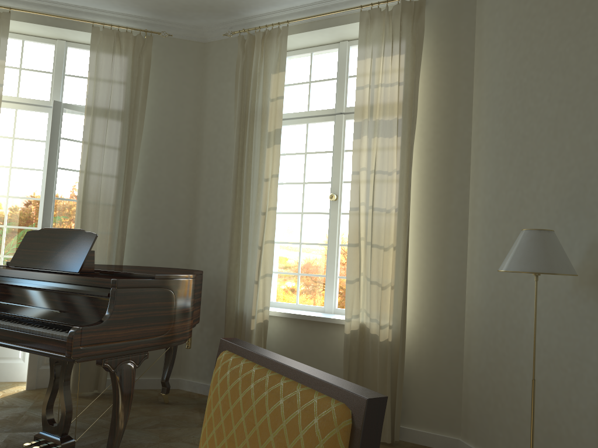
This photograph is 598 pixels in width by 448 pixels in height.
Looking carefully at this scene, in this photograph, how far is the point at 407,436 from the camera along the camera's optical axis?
392 cm

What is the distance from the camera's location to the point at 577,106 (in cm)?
293

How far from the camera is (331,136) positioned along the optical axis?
4.85m

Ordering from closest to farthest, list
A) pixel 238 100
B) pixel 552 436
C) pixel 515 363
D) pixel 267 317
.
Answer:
pixel 552 436 < pixel 515 363 < pixel 267 317 < pixel 238 100

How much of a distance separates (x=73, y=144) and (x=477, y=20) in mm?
3790

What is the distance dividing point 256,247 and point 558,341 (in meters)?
2.46

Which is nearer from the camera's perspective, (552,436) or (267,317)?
(552,436)

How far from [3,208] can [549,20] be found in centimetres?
490

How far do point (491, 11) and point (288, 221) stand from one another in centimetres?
247

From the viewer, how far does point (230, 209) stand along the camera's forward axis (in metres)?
4.96

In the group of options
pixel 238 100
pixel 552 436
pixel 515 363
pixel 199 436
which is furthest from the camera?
pixel 238 100

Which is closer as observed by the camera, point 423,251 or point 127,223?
point 423,251

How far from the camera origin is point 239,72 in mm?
4844

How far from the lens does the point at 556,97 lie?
308cm

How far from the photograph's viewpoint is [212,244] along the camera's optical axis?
5.03 meters

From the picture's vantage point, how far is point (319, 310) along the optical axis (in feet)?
15.5

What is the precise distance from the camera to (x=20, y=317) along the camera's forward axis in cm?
323

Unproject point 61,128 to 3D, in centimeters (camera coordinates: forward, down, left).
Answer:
(494, -92, 226)

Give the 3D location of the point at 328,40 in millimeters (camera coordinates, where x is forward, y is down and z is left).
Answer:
(4875, -1729, -278)

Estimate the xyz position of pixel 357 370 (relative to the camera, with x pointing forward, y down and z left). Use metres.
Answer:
(4.07, 1.15, -0.46)

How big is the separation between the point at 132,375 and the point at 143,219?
2.36 metres

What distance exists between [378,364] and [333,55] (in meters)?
2.87

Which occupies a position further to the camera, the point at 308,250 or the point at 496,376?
the point at 308,250
